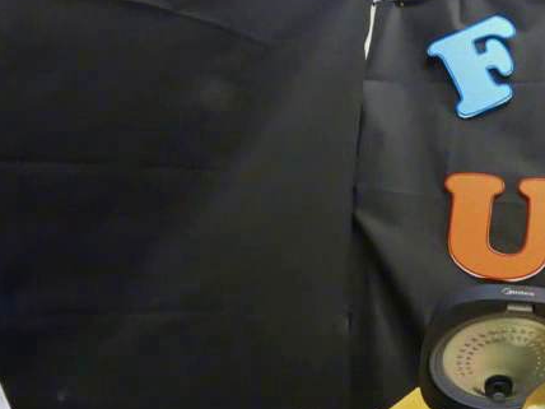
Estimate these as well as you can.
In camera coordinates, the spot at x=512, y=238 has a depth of 84 cm.
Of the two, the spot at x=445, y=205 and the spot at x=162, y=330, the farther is the spot at x=445, y=205.
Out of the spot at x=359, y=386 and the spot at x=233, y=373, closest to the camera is the spot at x=233, y=373.
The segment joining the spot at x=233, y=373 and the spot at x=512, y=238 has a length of 77 cm.
